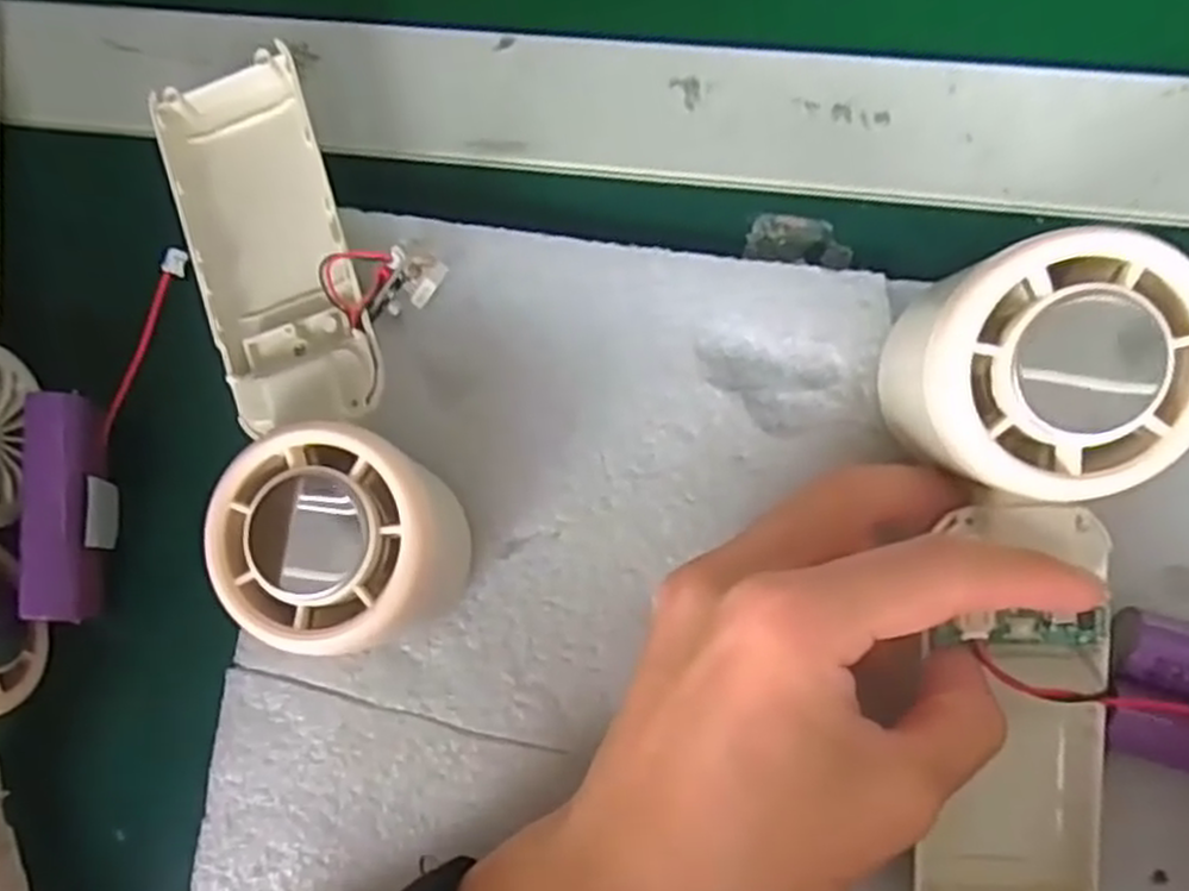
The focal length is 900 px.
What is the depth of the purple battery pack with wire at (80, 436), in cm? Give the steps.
Edge pixels: (169, 248), (75, 623)
Real size ≈ 11.7 cm
Apparent size = sqrt((169 - 75)^2 + (623 - 248)^2) = 387 px
Depth = focal length * real size / apparent size = 900 * 11.7 / 387 = 27.2 cm
